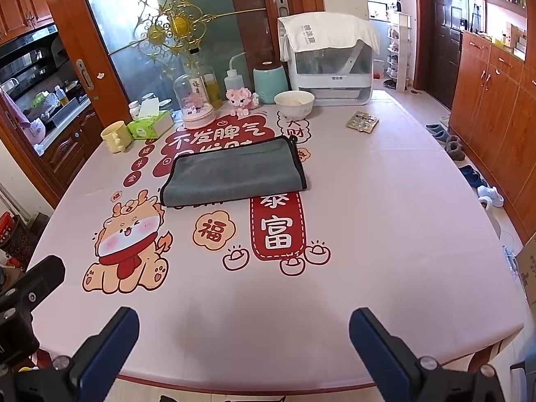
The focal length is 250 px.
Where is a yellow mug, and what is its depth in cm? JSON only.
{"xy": [116, 136], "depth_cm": 69.1}
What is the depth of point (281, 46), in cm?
65.0
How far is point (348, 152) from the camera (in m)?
0.527
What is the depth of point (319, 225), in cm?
42.2
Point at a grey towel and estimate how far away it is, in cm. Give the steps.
Position in the image: (266, 167)
Endpoints: (165, 183), (300, 161)
Apparent size = sqrt((300 - 165)^2 + (183 - 161)^2) = 137 px
Actual size ≈ 30.1 cm
Distance = focal length * actual size / apparent size = 250 * 30.1 / 137 = 54.9 cm
